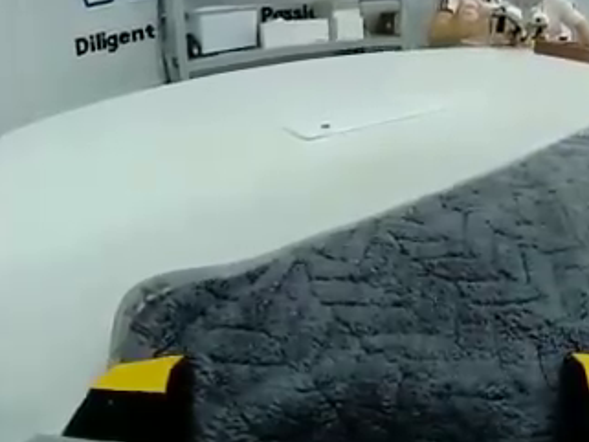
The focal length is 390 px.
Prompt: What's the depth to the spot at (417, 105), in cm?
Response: 42.0 cm

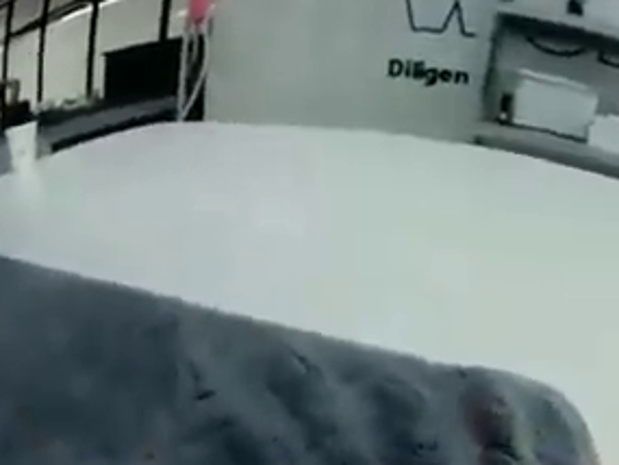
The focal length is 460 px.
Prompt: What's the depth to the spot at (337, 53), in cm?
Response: 262.7 cm

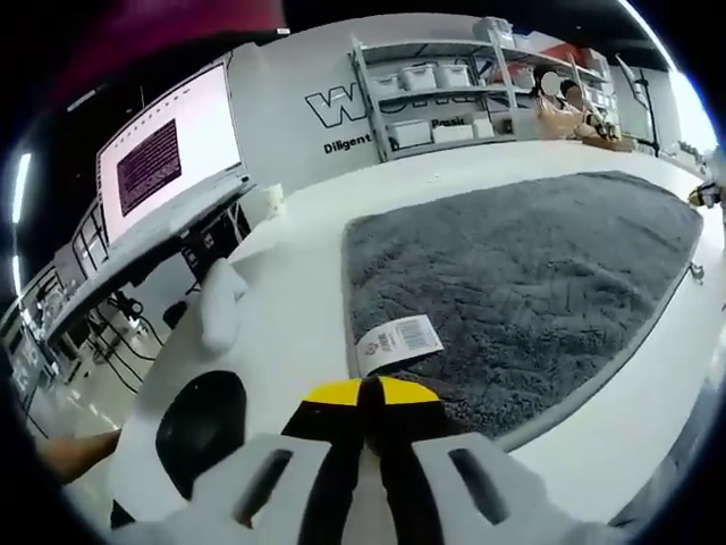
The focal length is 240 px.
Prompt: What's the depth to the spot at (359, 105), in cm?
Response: 221.0 cm

